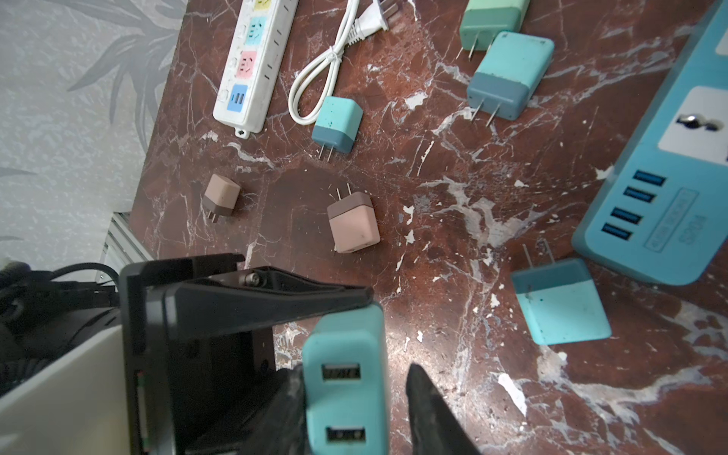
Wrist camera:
For pixel <157, 266> and pixel <302, 169>, which is farther from the camera?
pixel <302, 169>
So how far away from us is pixel <449, 17> in this picture, in metres? Digits only.
0.239
Pixel <431, 315> and pixel <302, 169>: distance, in metres? Digits only.
0.211
Does the camera see pixel <394, 208> from a shorter distance than pixel <608, 300>?
nope
